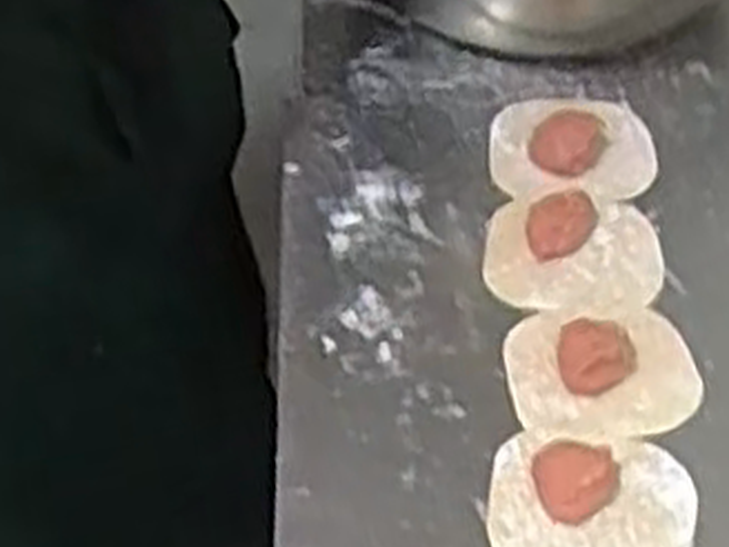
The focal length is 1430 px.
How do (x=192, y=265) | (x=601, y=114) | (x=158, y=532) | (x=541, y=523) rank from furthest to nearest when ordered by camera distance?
(x=158, y=532) → (x=192, y=265) → (x=601, y=114) → (x=541, y=523)

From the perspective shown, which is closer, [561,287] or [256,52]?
[561,287]

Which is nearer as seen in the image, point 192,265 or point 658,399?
point 658,399

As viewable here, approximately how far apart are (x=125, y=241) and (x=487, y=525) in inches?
11.72

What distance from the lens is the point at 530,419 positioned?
2.038 ft

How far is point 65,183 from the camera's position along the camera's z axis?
0.759 meters

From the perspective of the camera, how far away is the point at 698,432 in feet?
2.020

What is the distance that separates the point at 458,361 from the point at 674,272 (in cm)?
11.6

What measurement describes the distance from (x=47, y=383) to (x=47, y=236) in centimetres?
9.9

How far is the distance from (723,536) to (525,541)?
0.269 feet

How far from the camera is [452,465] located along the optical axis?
60.6cm

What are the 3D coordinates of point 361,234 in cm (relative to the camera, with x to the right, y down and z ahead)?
(-0.1, -1.8, 68.9)

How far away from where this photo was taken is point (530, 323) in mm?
652

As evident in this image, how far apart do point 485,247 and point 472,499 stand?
142 mm

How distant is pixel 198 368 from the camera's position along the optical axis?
85.5 centimetres

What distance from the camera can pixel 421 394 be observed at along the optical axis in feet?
2.075

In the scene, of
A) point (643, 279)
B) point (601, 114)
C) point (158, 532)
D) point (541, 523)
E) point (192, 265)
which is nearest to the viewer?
point (541, 523)

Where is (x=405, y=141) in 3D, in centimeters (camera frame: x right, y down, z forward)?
(2.1, -6.7, 73.9)

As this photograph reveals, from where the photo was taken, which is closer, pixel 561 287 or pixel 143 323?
pixel 561 287

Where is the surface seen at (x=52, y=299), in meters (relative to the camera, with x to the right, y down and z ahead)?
(-0.167, 0.014, 0.799)

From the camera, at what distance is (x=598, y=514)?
1.915 ft

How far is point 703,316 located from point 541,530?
14.5 cm

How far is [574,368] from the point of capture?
2.042 feet
